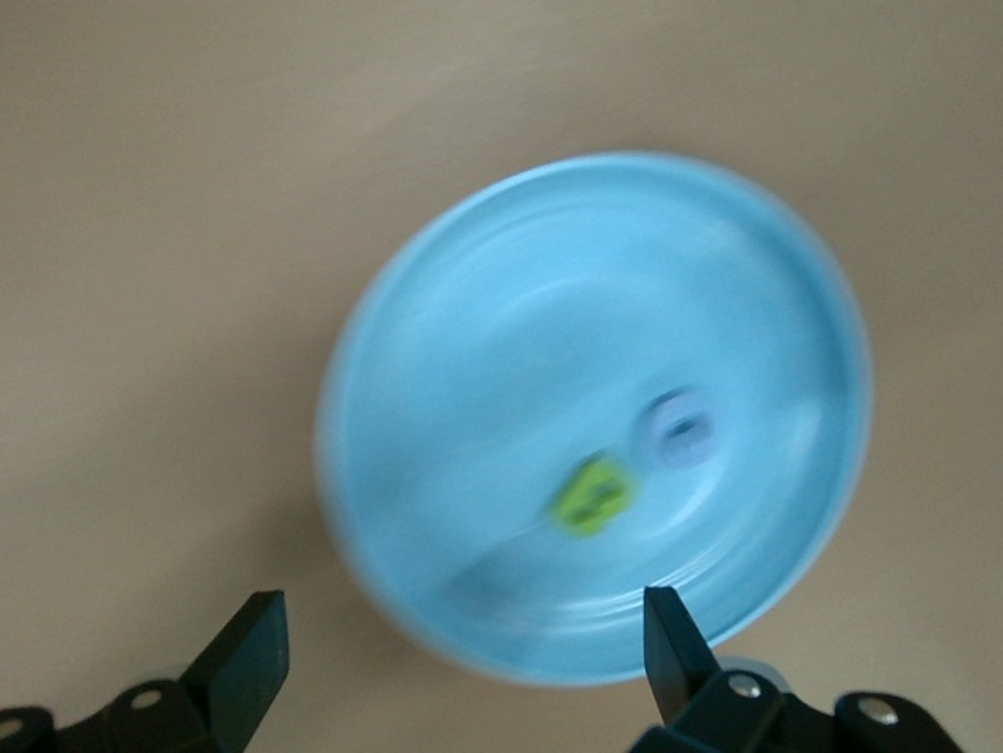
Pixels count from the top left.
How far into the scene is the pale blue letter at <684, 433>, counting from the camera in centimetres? The camera is 24.1cm from the pale blue letter at <684, 433>.
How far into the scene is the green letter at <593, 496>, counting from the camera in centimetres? The camera is 23.7cm from the green letter at <593, 496>.
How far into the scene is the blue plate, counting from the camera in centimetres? The camera is 22.3cm from the blue plate.
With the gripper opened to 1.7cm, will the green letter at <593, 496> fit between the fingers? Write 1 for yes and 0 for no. 0
